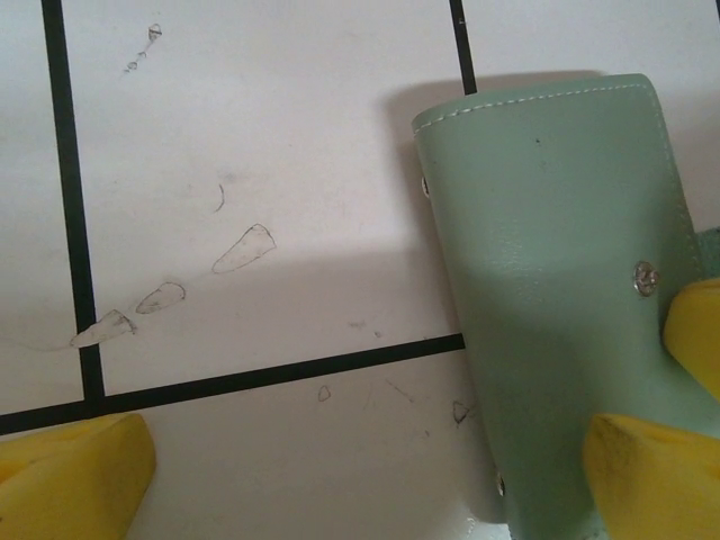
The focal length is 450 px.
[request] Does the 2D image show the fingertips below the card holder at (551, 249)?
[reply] yes
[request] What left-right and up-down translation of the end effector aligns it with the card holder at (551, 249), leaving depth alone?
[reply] 44 mm right, 31 mm up
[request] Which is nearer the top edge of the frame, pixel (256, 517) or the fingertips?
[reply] the fingertips
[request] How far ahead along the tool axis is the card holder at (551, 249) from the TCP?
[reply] 26 mm
